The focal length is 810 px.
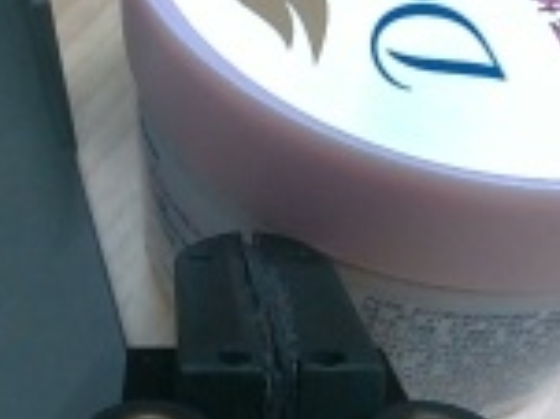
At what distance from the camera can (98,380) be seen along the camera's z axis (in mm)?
139

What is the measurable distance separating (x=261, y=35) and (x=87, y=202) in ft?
0.28

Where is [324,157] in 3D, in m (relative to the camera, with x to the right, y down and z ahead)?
(0.004, -0.005, 0.084)

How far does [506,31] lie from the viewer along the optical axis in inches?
4.09

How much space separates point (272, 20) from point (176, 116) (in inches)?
0.59

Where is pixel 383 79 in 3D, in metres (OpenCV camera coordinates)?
(0.010, -0.013, 0.085)

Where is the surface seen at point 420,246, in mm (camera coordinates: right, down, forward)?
(14, 4, 87)

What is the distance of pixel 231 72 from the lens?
0.263 feet

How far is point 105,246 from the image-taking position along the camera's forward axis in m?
0.16

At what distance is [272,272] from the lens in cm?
9.0

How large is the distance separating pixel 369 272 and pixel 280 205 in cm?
1.3

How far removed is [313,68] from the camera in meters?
0.08

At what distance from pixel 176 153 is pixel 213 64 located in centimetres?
1.9

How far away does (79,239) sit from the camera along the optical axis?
15.5 cm

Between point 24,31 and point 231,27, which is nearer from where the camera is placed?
point 231,27

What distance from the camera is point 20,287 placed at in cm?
14.7

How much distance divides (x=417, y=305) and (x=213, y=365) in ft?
0.10

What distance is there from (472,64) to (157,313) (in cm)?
7.5

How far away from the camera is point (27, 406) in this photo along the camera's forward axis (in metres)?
0.13

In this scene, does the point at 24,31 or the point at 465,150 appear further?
the point at 24,31
